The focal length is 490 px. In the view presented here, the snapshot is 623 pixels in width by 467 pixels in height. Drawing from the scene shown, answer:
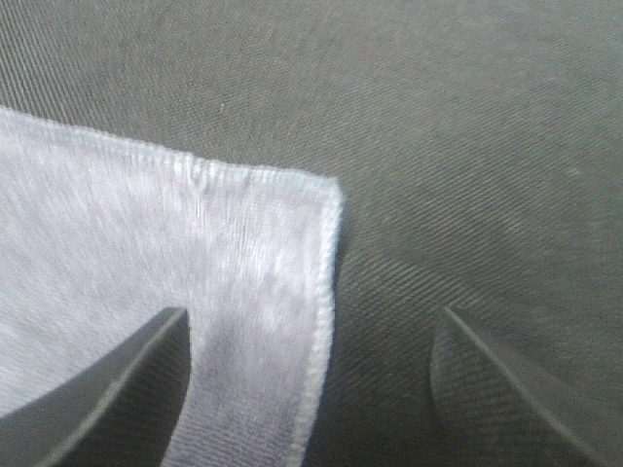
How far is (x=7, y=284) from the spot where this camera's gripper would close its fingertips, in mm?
97

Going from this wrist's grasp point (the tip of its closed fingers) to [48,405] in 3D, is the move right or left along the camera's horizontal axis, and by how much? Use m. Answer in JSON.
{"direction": "left", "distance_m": 0.040}

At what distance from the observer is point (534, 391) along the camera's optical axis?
3.18 inches

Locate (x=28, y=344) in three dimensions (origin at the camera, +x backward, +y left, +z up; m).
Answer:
(-0.142, 0.082, -0.037)

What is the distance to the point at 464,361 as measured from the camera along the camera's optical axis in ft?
0.330

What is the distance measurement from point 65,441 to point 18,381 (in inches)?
3.51

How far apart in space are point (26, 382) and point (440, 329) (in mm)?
114

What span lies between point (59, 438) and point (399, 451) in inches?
3.82

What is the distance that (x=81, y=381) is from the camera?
0.082 metres

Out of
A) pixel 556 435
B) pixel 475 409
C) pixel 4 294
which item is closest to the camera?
pixel 556 435

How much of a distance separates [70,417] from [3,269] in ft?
0.330

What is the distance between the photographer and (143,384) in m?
0.089

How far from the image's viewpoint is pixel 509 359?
0.092 meters

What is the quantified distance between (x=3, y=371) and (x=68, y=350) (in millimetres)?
17

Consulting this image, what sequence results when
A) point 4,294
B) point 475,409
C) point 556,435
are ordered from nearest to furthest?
point 556,435 < point 475,409 < point 4,294

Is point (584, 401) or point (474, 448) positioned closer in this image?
point (584, 401)

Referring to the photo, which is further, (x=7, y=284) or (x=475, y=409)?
(x=7, y=284)

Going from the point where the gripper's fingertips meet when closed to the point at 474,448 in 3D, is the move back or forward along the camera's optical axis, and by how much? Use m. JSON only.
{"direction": "back", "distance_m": 0.023}

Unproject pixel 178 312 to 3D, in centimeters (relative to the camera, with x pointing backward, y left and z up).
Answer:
(-11.0, 3.0, -2.2)

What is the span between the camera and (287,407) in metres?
0.135

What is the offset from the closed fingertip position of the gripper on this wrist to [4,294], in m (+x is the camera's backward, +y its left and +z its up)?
(-0.028, 0.093, 0.008)

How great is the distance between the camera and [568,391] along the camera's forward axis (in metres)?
0.080

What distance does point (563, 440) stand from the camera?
0.218 feet

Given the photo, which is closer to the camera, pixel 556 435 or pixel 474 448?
pixel 556 435

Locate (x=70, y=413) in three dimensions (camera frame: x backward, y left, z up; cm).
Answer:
(-7.2, 3.6, -2.9)

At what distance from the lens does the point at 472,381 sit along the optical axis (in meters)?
0.097
